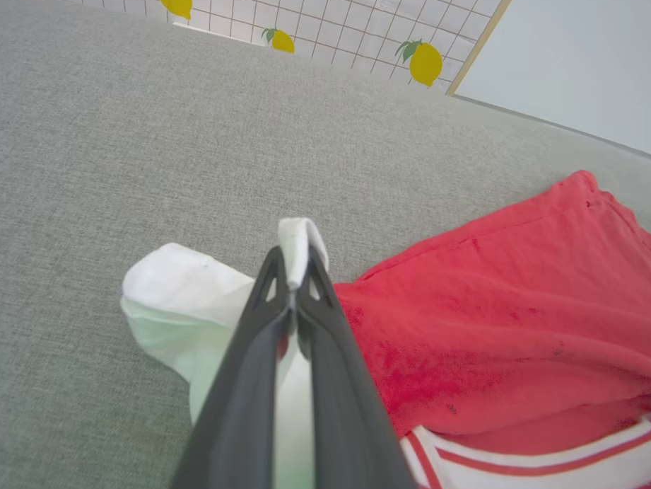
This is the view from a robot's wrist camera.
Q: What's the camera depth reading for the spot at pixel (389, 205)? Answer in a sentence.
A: That's 22.1 centimetres.
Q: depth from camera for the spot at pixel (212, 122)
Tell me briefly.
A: Somewhere near 22.0 centimetres.
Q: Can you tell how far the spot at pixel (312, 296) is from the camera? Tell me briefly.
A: Roughly 8.3 centimetres from the viewpoint.
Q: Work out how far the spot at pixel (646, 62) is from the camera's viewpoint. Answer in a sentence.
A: That's 98.0 centimetres.
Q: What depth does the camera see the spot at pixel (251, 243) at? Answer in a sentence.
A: The spot at pixel (251, 243) sits about 17.4 centimetres away.
